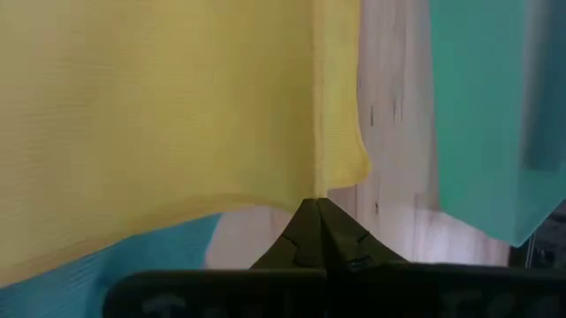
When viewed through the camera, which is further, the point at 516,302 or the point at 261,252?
the point at 261,252

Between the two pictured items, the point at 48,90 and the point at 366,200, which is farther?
the point at 366,200

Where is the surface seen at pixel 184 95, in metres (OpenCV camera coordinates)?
(-0.050, -0.032, 0.143)

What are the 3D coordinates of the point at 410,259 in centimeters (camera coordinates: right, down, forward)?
(12.5, 9.8, 28.2)

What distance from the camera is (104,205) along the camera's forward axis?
5.15 inches

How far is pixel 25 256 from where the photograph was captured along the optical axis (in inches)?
4.61

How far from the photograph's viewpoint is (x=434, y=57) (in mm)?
247

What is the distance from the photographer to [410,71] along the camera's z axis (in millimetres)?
235

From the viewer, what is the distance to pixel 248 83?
0.160m

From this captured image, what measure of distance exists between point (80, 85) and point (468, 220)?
1.057 feet

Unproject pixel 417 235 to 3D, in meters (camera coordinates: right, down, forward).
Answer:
(0.132, 0.074, 0.281)

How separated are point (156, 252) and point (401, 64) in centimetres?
21.7

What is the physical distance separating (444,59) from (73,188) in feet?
0.924

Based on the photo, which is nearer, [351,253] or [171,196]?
[351,253]

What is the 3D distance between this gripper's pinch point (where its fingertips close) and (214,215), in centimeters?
7.5

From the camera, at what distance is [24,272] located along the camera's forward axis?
11.8 cm

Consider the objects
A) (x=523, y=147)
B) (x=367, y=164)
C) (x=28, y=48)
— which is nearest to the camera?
(x=28, y=48)

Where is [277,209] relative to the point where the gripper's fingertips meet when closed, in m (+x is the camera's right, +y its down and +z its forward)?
(-0.015, 0.014, 0.079)

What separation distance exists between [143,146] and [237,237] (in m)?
0.076

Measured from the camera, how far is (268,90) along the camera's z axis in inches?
6.58

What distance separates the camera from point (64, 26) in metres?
0.114

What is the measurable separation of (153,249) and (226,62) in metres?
0.105

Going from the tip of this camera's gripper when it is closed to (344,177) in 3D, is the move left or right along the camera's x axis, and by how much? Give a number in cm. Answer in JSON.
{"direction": "right", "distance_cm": 3.4}

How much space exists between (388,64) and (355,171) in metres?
0.087

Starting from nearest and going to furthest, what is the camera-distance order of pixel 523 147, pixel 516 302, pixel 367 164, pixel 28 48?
pixel 516 302 < pixel 28 48 < pixel 367 164 < pixel 523 147

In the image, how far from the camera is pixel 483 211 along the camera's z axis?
0.273 m

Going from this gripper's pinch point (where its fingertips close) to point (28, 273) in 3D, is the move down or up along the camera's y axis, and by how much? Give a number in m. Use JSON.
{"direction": "down", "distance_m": 0.029}
